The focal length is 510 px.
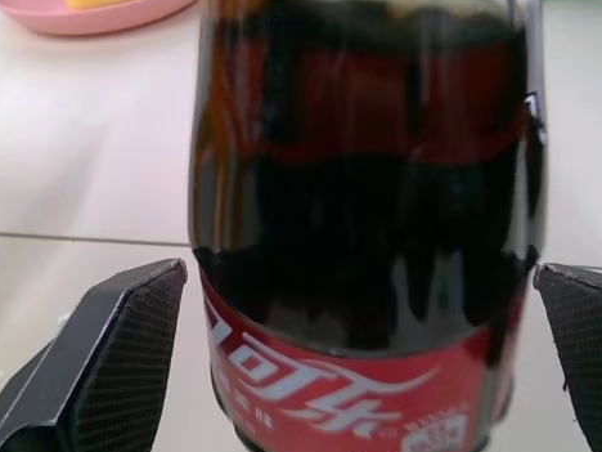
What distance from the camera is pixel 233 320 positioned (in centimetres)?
7.6

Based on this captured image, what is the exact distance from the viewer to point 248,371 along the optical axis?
0.252 ft

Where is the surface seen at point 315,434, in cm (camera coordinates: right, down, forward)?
(0.2, 3.1, 7.5)

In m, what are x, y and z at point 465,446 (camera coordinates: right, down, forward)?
(0.028, 0.038, 0.087)

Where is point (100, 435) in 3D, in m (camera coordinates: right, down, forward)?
(-0.025, 0.027, 0.062)

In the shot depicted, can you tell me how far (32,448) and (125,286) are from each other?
27 millimetres

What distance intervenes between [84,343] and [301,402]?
0.03m

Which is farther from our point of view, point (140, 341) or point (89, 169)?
point (89, 169)

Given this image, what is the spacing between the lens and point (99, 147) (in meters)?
0.28

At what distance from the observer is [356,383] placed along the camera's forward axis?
0.07 m

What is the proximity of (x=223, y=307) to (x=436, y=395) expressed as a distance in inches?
1.39

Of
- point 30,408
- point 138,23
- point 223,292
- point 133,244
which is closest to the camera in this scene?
point 30,408

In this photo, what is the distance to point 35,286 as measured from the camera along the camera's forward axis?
0.698ft

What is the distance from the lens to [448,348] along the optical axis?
0.253 feet

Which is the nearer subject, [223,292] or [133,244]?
[223,292]

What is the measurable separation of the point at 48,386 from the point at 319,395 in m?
0.04

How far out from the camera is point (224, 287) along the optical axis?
7.7cm

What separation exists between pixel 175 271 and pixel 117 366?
0.03 m

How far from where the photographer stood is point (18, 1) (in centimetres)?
43.6

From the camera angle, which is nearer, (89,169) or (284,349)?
(284,349)

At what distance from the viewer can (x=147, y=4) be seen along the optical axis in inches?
15.15

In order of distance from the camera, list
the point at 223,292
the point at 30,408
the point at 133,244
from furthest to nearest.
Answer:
the point at 133,244, the point at 223,292, the point at 30,408

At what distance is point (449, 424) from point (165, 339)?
4.8 centimetres
